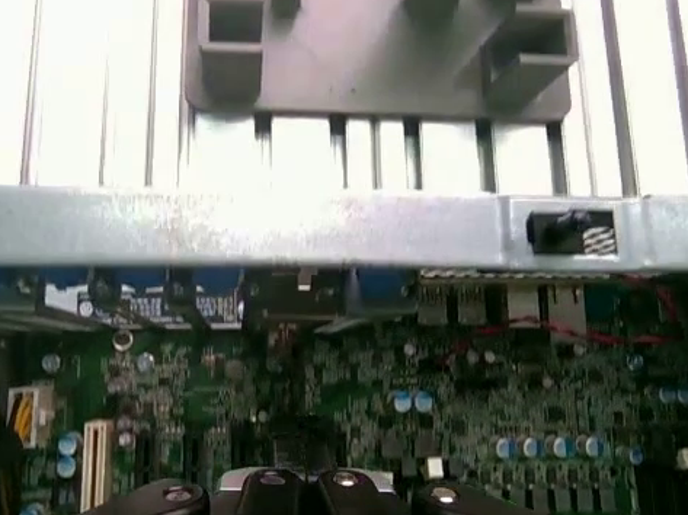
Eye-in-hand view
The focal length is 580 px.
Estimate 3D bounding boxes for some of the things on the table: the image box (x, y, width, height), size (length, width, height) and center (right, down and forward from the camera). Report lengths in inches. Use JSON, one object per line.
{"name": "gray plastic fixture", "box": [483, 4, 94, 108], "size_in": [1.4, 1.3, 1.8], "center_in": [3.5, -3.8, 11.9]}

